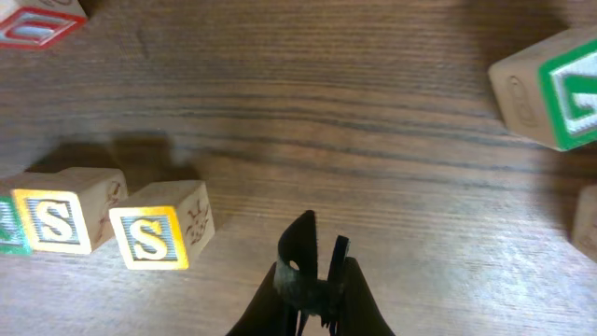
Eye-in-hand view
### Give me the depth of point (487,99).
about 12.4 centimeters

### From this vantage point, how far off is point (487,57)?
about 11.9 centimeters

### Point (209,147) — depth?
about 14.6 centimeters

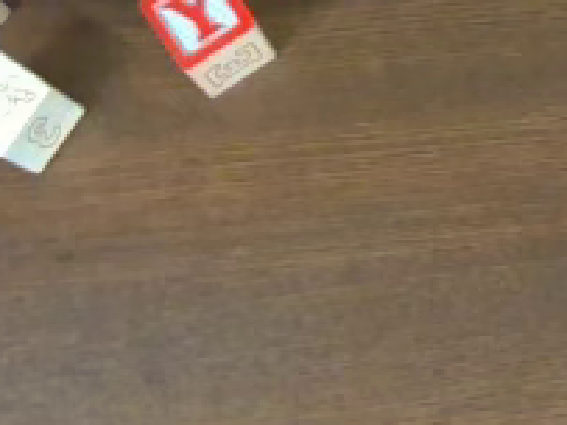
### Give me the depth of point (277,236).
about 34.8 centimeters

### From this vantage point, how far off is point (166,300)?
about 35.4 centimeters

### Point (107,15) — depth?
about 37.9 centimeters

